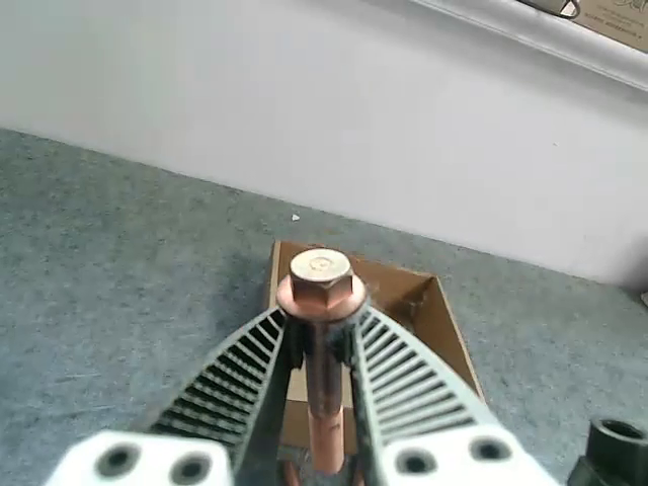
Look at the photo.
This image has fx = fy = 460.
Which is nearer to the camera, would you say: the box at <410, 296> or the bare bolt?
The bare bolt
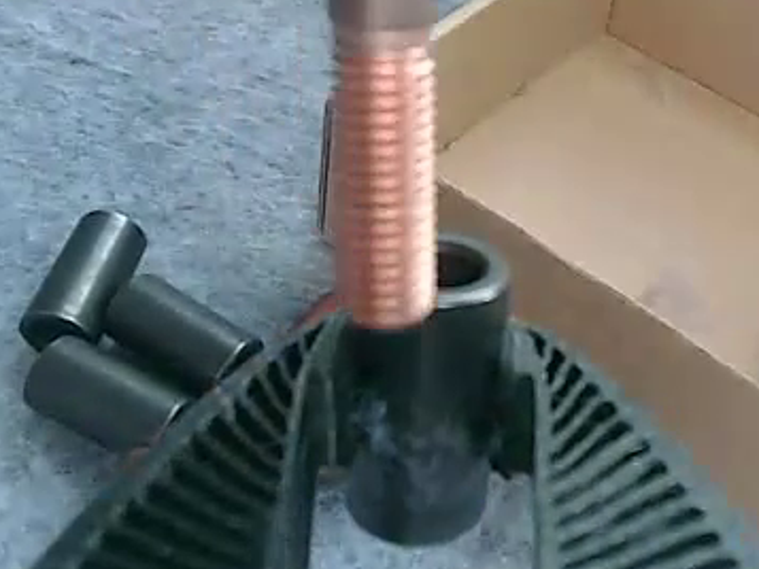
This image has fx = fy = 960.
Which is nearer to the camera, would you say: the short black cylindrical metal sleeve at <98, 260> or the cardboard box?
The short black cylindrical metal sleeve
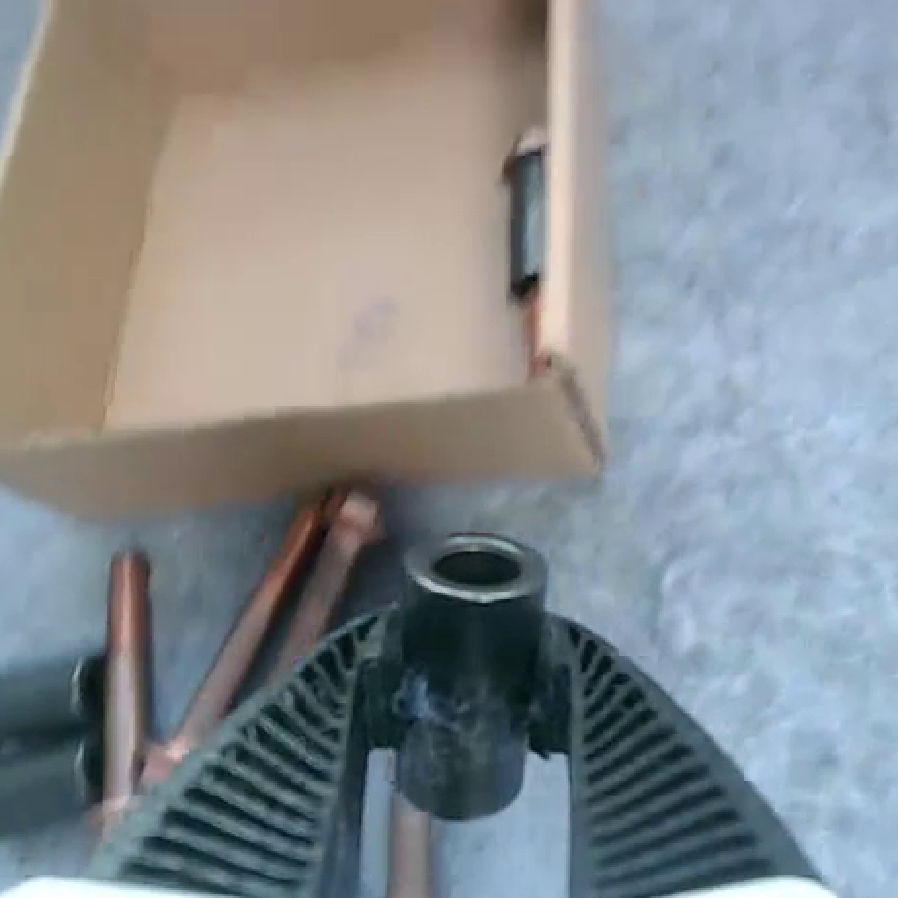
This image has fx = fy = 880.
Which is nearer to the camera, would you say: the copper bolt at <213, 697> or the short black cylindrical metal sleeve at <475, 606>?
The short black cylindrical metal sleeve
